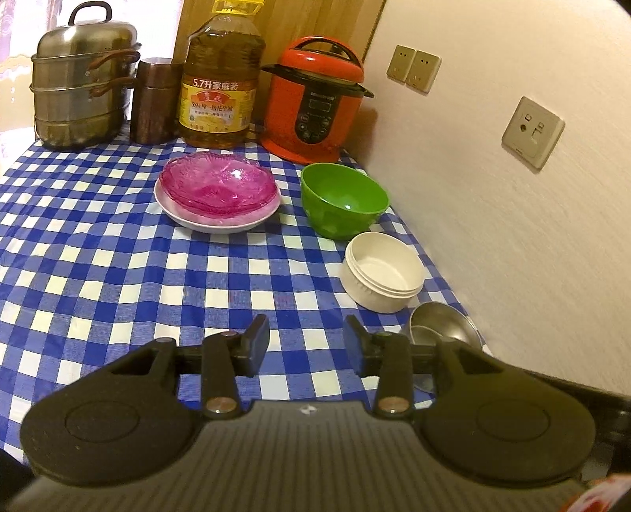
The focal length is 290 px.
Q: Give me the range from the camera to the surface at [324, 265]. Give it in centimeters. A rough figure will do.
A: 42 cm.
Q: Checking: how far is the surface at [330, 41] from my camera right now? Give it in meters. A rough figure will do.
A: 0.54 m.
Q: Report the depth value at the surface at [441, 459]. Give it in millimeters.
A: 40 mm.
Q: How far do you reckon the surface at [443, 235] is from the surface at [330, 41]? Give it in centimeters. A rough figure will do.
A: 49 cm.
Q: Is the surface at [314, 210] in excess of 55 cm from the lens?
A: Nope.
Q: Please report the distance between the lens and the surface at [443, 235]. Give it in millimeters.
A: 491 mm.
